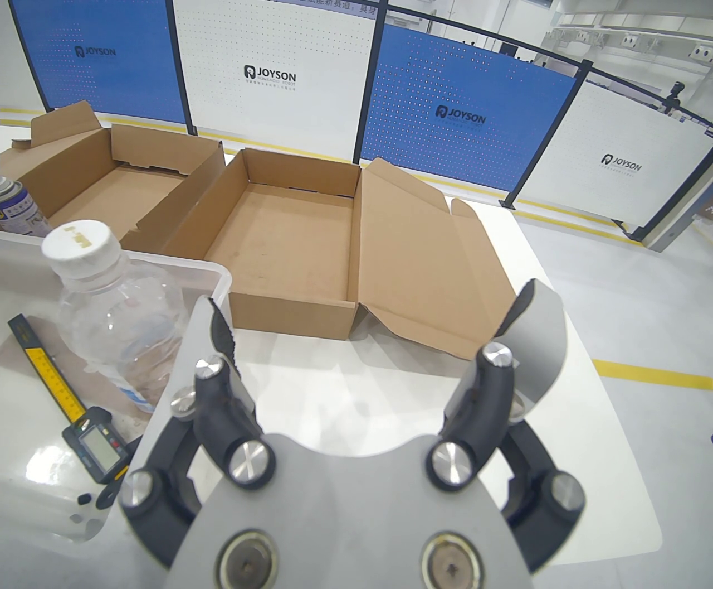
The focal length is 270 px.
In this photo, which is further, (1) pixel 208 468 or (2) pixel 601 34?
(2) pixel 601 34

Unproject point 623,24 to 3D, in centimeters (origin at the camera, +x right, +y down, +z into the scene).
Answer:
(240.2, -232.7, 202.9)

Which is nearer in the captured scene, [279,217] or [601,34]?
[279,217]

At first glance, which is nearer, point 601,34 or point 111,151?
point 111,151

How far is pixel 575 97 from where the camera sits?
182.4 centimetres

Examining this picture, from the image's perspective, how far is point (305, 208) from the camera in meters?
0.476

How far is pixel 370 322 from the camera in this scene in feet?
1.115

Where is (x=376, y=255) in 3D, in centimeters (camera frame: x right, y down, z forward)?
(2.5, -3.4, 33.2)

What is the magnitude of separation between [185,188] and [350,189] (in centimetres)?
27.5

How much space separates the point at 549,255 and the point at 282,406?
230.7cm

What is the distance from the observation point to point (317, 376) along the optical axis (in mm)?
283

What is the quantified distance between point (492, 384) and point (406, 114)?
244.3cm

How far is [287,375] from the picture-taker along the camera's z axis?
0.277m

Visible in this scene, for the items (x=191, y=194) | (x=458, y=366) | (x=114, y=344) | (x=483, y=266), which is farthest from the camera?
(x=483, y=266)

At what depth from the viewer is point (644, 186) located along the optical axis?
2179 mm

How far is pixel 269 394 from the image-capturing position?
0.262 metres

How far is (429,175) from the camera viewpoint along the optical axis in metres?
2.403

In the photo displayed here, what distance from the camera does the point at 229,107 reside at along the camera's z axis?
7.046 ft

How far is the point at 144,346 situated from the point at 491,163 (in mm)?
2692

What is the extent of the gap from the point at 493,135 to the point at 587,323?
5.108 ft

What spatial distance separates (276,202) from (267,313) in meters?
0.263

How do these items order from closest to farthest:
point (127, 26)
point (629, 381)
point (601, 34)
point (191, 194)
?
point (191, 194) < point (629, 381) < point (127, 26) < point (601, 34)

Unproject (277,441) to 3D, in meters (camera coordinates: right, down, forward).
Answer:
(-0.019, 0.037, 0.061)
